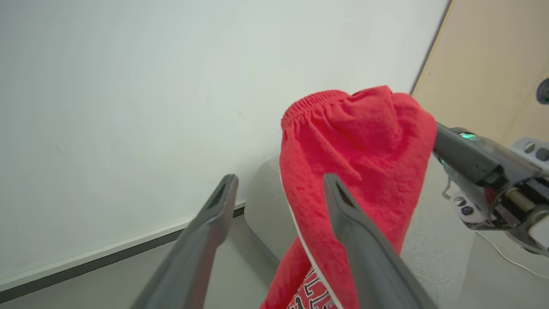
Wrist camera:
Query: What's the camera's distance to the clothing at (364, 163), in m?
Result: 0.14 m
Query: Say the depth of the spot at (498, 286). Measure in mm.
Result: 720 mm
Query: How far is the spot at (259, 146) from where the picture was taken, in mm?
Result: 774 mm
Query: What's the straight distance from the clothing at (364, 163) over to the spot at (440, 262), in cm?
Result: 41 cm
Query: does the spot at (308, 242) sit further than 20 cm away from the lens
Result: no
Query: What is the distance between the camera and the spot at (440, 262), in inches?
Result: 15 in
